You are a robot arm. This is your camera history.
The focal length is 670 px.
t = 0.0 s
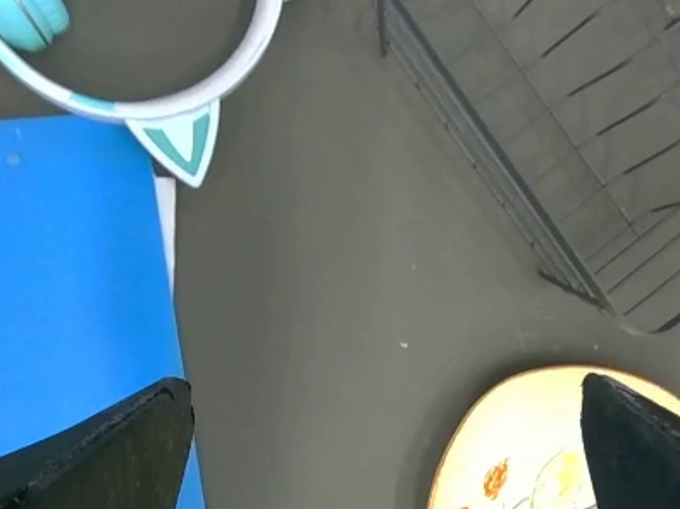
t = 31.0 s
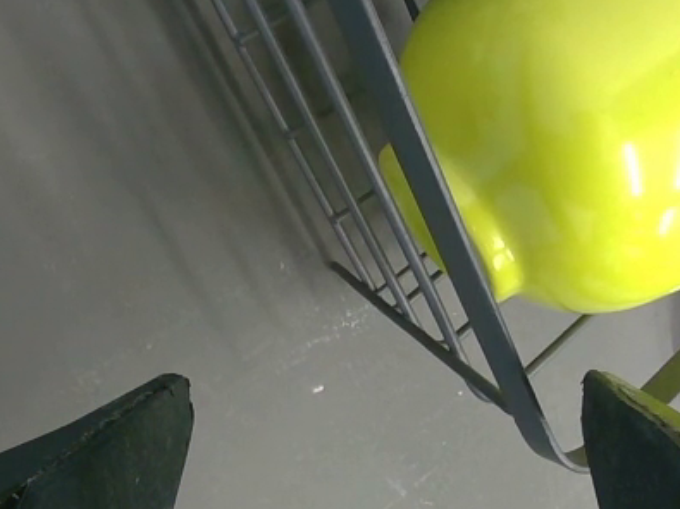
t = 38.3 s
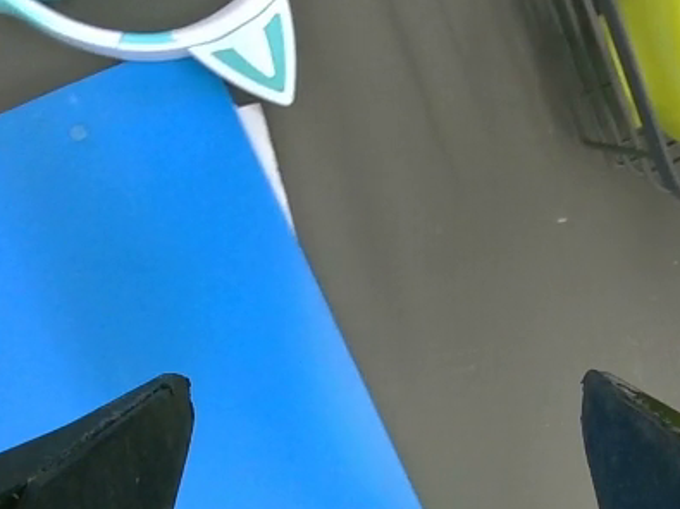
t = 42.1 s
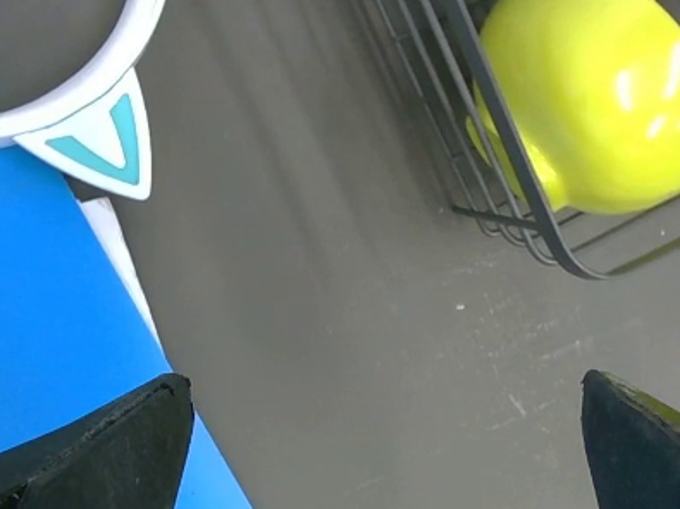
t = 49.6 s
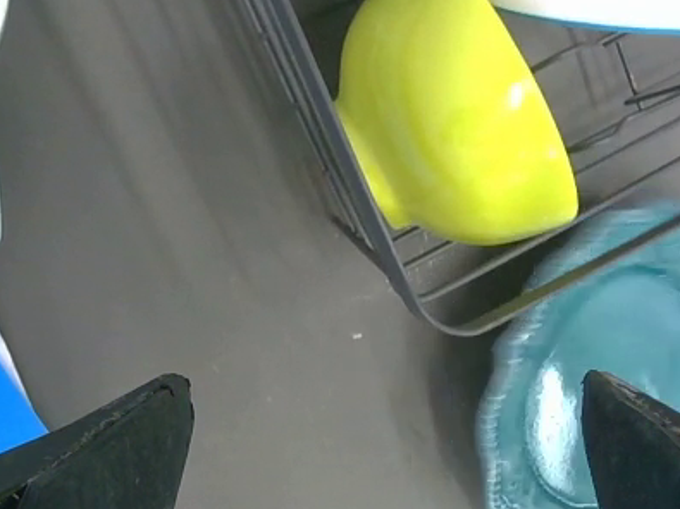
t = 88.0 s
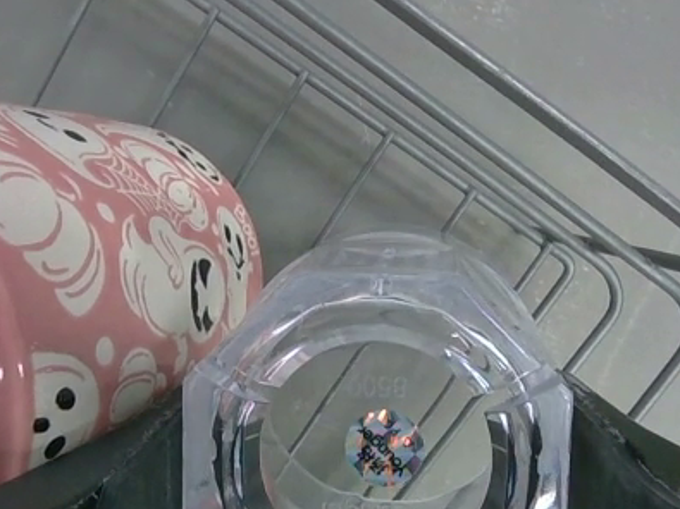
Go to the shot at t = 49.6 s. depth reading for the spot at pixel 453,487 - 342 millimeters.
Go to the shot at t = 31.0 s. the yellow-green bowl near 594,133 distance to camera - 137 millimeters.
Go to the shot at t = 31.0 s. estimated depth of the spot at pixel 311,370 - 248 millimeters.
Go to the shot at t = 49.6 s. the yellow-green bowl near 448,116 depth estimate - 208 millimeters.
